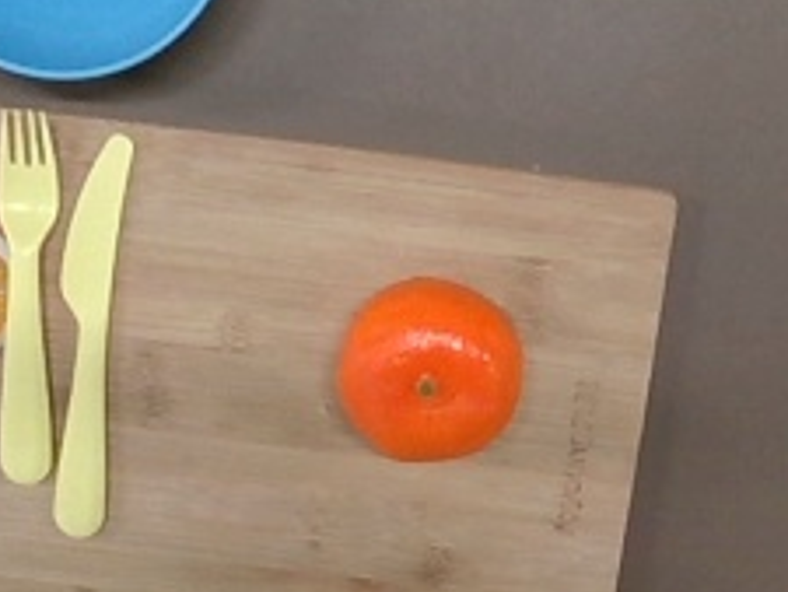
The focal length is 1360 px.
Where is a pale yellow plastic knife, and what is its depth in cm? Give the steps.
Position in the image: (92, 243)
Edges: (73, 534), (100, 153)
Size in pixels = √((100 - 73)² + (534 - 153)²) = 382 px
Physical size ≈ 16.4 cm
Depth = focal length × physical size / size in pixels = 1360 × 16.4 / 382 = 58.4 cm
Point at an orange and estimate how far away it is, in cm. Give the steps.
Position in the image: (436, 355)
Edges: (337, 369), (523, 369)
Size in pixels = 523 - 337 = 186 px
Physical size ≈ 7.3 cm
Depth = focal length × physical size / size in pixels = 1360 × 7.3 / 186 = 53.4 cm
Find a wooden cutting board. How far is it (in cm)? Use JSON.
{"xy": [278, 555], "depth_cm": 59.6}
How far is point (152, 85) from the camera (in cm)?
57.5
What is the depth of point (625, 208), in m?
0.573
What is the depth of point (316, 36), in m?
0.573
